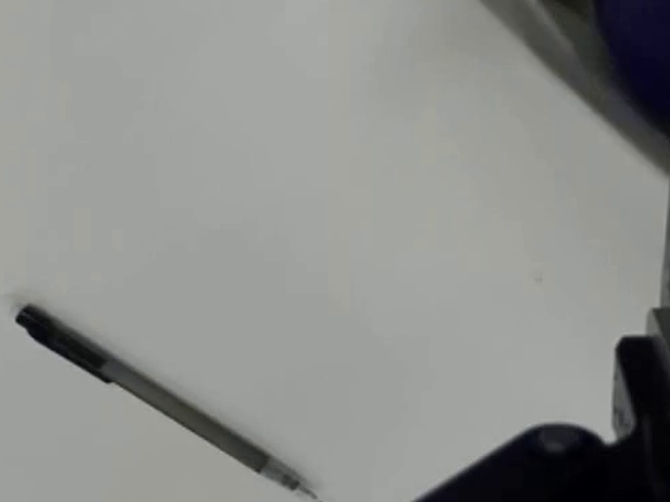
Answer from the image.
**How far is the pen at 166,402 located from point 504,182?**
Estimated: 17.9 cm.

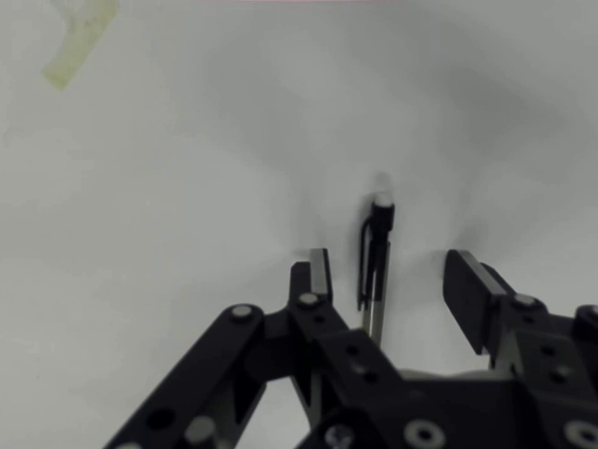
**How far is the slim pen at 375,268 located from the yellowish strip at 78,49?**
Estimated: 13.3 cm.

